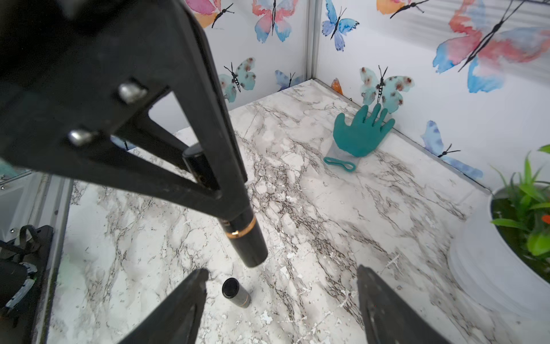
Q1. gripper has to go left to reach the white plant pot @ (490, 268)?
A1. no

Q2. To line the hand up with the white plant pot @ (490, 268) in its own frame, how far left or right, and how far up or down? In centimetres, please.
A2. right 23.0 centimeters / down 9.2 centimeters

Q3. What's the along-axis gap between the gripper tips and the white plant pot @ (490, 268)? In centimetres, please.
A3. 8.0 centimeters

